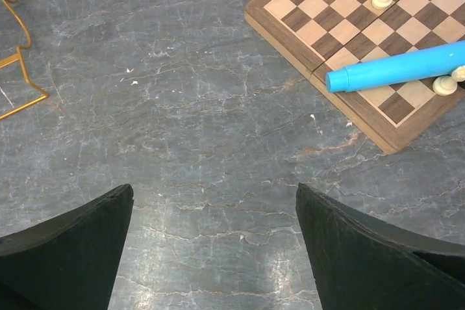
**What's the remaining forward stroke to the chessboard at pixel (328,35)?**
282 millimetres.

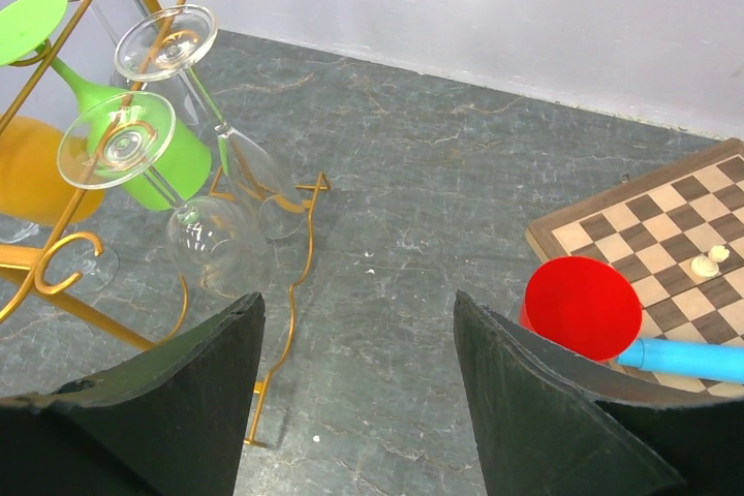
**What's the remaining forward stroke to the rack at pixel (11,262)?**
54 millimetres.

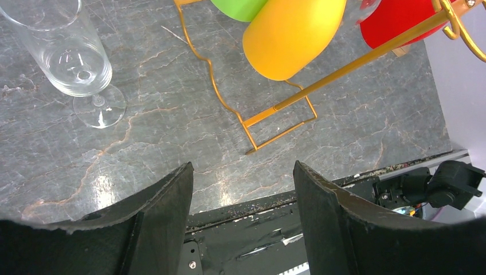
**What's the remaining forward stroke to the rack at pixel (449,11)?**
100 millimetres.

